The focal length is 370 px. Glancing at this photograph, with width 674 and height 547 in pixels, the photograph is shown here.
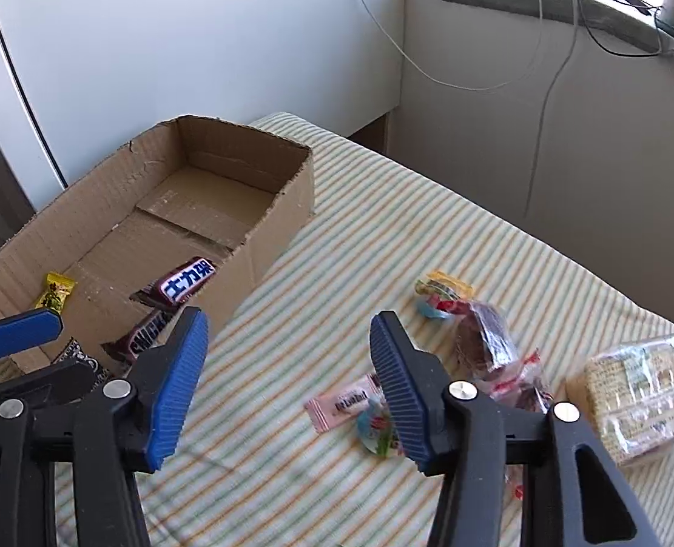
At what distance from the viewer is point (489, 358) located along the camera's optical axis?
203 mm

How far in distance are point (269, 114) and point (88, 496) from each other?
48.9 cm

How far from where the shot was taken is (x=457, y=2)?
0.47m

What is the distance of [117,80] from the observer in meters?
0.28

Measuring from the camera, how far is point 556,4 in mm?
369

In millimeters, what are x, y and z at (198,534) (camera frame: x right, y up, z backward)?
(-69, -151, -162)

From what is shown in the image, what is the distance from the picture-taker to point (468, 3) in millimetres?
462

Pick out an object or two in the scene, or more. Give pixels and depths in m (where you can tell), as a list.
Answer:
- open cardboard box (280,228): 0.265 m
- cracker pack (641,398)
- yellow candy (56,292): 0.234 m
- dark packet (80,356)
- pink wrapper (341,404): 0.217 m

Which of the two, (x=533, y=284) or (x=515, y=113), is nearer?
(x=533, y=284)

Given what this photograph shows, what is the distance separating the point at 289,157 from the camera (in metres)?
0.30

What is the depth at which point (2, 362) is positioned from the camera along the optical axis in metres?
0.21

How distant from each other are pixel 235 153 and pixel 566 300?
32.1cm

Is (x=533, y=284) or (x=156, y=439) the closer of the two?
(x=156, y=439)

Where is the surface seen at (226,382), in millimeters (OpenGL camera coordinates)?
(-68, -71, -223)

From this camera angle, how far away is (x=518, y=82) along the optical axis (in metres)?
0.50

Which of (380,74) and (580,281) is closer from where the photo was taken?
(580,281)

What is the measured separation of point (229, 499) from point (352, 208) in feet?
0.82

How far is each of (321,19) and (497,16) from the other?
28.7 centimetres
